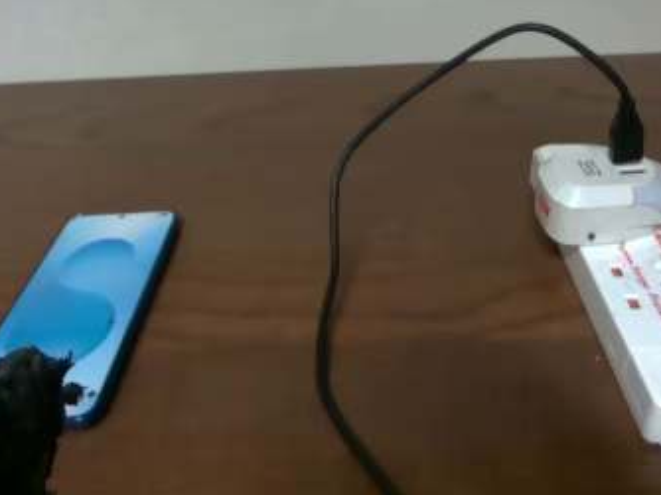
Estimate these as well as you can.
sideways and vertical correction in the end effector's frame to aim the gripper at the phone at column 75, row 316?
To line the gripper up with the phone at column 75, row 316 in its own frame, it should move 14.5 cm to the left and 14.2 cm down.

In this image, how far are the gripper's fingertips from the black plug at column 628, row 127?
About 28.9 cm from the black plug at column 628, row 127.

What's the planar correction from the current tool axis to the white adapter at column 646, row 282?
Move the gripper 14.4 cm to the right and 11.7 cm down.

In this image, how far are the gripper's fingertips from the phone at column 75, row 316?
About 28.0 cm from the phone at column 75, row 316.

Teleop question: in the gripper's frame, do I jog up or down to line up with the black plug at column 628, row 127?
To aim directly at the black plug at column 628, row 127, the end effector must shift, in its own frame, down.

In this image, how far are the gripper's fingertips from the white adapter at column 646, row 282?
About 26.5 cm from the white adapter at column 646, row 282.

